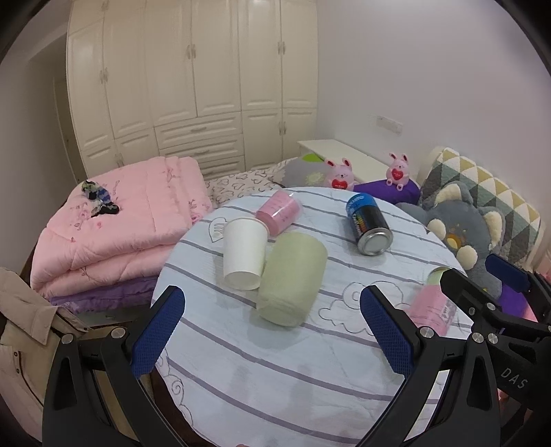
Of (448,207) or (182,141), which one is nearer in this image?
(448,207)

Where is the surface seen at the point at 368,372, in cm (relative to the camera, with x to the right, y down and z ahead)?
(11.2, 16.8, 18.3)

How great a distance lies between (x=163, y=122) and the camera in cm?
148.9

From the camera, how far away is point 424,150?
0.968m

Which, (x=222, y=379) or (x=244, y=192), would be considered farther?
(x=244, y=192)

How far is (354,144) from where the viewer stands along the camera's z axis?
1576mm

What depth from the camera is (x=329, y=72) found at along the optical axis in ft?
4.975

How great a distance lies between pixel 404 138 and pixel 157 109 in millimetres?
1892

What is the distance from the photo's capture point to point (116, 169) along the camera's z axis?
1.121 metres

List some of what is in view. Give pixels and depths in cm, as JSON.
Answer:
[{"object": "white paper cup", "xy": [243, 253], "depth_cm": 27.3}, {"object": "folded pink quilt", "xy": [114, 227], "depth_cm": 65.0}, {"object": "round table", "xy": [276, 361], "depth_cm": 20.5}, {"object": "small pink cup", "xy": [279, 211], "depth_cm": 36.0}, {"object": "pale green cup", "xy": [293, 279], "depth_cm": 23.1}]

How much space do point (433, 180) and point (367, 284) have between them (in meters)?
0.855

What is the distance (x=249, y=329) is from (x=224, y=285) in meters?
0.080

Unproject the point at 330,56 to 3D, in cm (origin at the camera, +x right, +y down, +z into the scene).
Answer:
(53.7, -153.9, 139.9)

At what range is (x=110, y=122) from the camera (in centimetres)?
126.9

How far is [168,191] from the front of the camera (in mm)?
914

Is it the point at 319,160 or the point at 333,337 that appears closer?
the point at 333,337

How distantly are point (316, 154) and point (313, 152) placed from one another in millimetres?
51

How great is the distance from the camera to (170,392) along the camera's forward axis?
0.163m
